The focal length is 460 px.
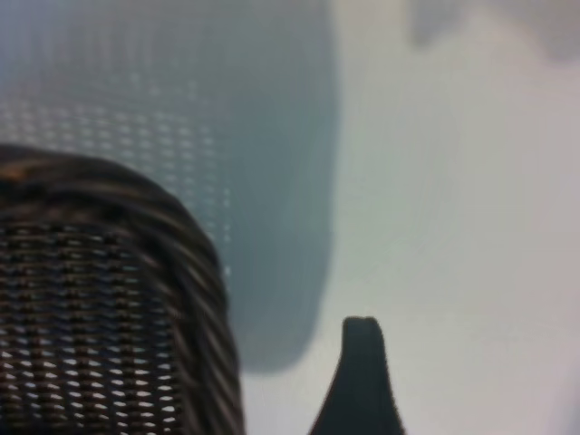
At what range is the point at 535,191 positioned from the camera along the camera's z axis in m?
0.202

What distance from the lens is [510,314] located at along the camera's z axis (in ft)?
0.706

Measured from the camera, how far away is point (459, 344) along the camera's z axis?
21.9cm
